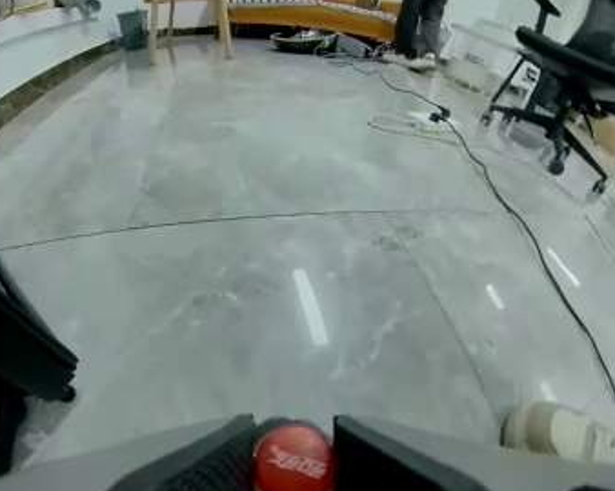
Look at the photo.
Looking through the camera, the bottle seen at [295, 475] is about 0.084 m away.
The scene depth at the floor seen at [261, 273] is 0.351 m.
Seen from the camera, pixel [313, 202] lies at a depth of 0.479 m.
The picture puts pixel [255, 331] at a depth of 0.291 m.
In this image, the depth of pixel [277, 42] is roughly 1.669 m.
